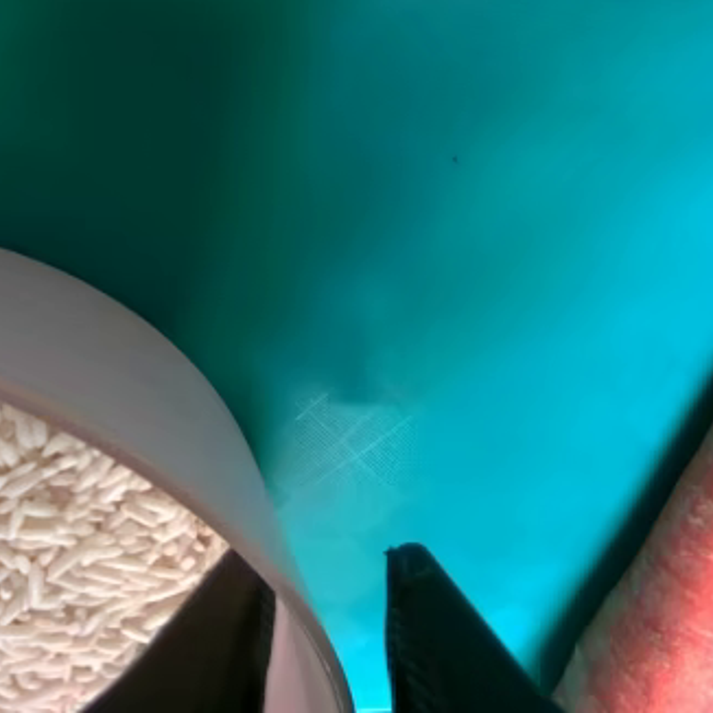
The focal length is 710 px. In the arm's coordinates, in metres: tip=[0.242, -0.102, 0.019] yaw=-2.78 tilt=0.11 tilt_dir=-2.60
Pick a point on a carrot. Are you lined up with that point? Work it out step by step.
Carrot: at (672, 655)
Where the gripper would land: (310, 458)
Offset right in the picture ≈ 0.058 m
Offset up in the picture ≈ -0.028 m
Picture right, in the arm's axes = (cos(yaw), sin(yaw)) = (cos(-2.78), sin(-2.78)) = (-0.935, -0.354)
Picture up, in the arm's axes = (-sin(yaw), cos(yaw)) = (0.354, -0.935)
Move = offset right × picture right + offset up × picture up = 0.058 × (-0.935, -0.354) + (-0.028) × (0.354, -0.935) = (-0.064, 0.006) m
Target = tip + move = (0.242, -0.102) + (-0.064, 0.006) = (0.178, -0.096) m
Distance to move = √((-0.064)² + 0.006²) = 0.064 m
Lined up (within 0.02 m)? 0.064 ≥ 0.02, so no
